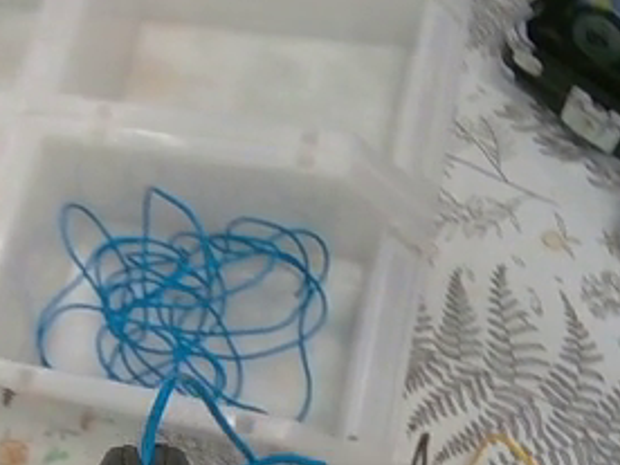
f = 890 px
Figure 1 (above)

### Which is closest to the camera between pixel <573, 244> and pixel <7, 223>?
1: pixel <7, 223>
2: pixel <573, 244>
1

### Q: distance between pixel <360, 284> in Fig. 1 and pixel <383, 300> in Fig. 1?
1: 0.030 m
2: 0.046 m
2

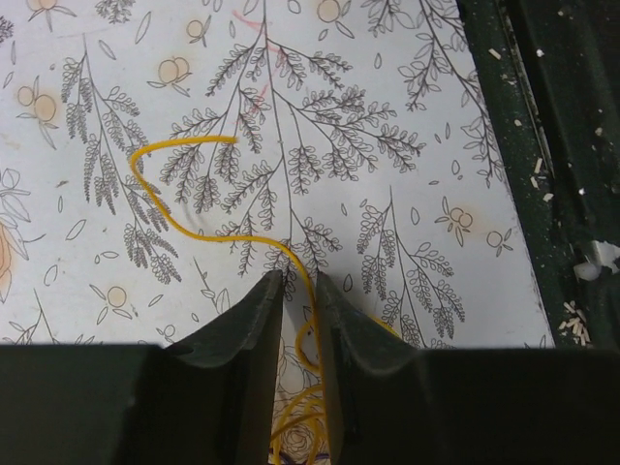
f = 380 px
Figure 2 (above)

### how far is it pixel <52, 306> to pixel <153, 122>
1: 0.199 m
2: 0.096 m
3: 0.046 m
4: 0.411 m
2

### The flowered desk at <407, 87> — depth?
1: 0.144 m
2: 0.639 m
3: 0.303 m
1

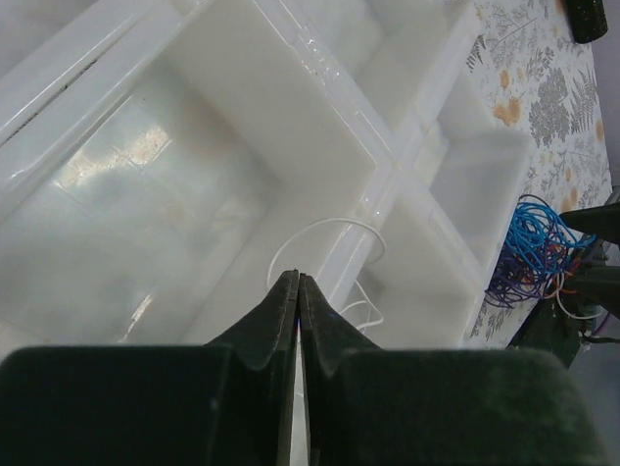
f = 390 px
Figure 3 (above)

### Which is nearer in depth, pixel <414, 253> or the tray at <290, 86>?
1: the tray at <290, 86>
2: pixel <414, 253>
1

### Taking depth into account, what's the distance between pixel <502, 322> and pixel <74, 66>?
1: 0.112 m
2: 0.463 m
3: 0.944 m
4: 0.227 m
2

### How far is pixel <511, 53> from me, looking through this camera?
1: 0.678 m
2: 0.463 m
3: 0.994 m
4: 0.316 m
2

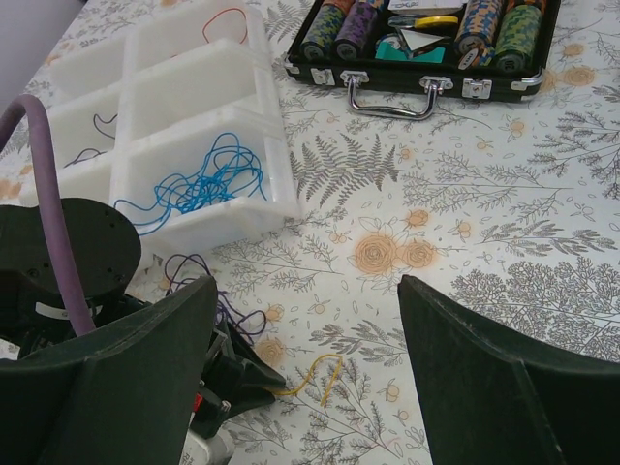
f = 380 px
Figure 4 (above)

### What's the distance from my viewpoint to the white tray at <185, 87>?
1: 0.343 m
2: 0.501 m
2

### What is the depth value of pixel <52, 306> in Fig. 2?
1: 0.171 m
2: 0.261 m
1

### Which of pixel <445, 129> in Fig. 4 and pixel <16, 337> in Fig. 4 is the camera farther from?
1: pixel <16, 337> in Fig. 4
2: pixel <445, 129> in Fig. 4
2

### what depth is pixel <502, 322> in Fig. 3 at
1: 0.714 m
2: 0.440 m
2

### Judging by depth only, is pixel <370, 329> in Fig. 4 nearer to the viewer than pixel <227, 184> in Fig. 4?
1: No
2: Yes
2

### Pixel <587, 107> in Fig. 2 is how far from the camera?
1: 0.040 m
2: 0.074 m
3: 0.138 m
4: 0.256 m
3

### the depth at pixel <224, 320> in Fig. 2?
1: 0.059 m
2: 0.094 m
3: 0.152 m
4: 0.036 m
2

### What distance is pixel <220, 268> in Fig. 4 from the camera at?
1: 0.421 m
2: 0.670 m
1

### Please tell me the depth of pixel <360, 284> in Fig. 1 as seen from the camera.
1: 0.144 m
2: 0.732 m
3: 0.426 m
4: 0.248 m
3

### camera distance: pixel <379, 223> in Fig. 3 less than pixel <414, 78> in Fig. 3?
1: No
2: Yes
2

